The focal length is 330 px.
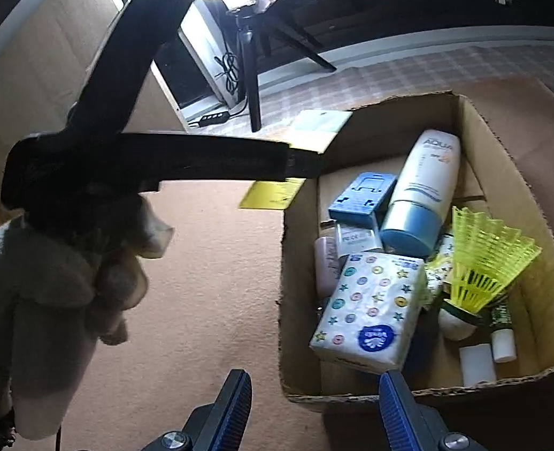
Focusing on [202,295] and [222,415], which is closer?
[222,415]

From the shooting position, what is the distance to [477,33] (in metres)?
0.463

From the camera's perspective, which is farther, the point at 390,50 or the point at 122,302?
the point at 390,50

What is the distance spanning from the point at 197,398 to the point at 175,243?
0.200 meters

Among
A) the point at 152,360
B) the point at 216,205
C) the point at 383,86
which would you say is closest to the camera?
the point at 152,360

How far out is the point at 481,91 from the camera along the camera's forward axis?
0.358 metres

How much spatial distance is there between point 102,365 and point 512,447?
0.408 meters

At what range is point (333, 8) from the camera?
499 millimetres

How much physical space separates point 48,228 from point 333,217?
212 millimetres

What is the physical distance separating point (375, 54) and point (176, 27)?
511 millimetres

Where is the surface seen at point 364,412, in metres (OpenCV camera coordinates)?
(0.056, 0.121, 0.185)

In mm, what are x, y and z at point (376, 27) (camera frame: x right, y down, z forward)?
(167, -379, 515)

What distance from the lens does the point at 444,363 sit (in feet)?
0.592

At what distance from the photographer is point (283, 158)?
150 mm

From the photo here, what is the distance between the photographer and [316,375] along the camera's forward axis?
205mm

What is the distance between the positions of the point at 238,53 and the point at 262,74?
11.3 cm

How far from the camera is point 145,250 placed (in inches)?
6.51

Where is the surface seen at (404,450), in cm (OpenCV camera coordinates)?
(3.4, 5.9, 6.8)

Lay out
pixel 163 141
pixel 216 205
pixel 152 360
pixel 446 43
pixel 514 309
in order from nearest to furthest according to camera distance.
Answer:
pixel 163 141, pixel 514 309, pixel 152 360, pixel 216 205, pixel 446 43

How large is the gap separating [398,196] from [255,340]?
165 mm

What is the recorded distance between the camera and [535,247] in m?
0.149

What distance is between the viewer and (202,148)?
129 mm

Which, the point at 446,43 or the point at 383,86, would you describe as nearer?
the point at 383,86
